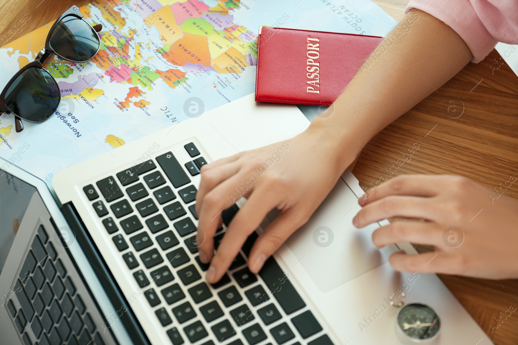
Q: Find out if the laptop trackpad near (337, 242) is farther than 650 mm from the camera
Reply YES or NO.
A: NO
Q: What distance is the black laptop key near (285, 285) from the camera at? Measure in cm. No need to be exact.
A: Approx. 42 cm
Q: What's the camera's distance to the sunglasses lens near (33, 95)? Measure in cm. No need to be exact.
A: Approx. 53 cm
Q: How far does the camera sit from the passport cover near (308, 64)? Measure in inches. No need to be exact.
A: Approx. 21 in
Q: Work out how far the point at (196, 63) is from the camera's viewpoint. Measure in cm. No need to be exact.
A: Approx. 57 cm
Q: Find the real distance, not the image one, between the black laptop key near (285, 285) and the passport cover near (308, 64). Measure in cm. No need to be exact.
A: Approx. 24 cm
